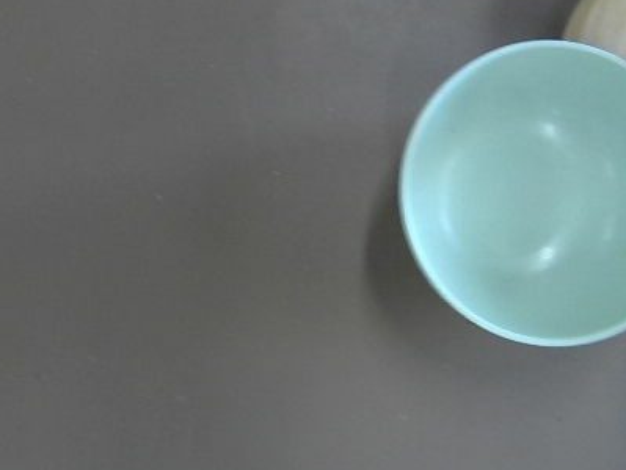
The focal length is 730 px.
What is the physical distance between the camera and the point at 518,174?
36.0 centimetres

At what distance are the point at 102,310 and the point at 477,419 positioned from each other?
0.192m

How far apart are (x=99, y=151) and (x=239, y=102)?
0.241 ft

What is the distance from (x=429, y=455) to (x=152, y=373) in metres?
0.141

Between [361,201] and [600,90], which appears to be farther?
[361,201]

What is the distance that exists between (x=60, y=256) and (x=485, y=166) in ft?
0.704

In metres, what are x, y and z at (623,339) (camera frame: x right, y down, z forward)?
(0.158, 0.053, 0.368)

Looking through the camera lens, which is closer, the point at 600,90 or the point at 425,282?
the point at 600,90

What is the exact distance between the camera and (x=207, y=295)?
1.182 feet

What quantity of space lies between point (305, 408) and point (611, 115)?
202 millimetres

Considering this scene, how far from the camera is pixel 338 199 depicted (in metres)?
0.365

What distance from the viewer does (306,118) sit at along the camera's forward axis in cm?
36.6

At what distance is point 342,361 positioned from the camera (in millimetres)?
361

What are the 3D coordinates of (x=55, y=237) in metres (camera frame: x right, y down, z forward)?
(-0.126, 0.001, 0.359)

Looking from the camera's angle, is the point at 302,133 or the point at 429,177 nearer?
the point at 429,177

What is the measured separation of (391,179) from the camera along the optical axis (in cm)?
36.7

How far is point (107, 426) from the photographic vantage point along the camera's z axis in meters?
0.355

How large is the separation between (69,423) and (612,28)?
1.092ft

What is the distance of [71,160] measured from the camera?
0.361 metres

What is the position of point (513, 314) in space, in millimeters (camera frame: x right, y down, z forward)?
(91, 36, 330)

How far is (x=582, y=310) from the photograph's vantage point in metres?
0.325
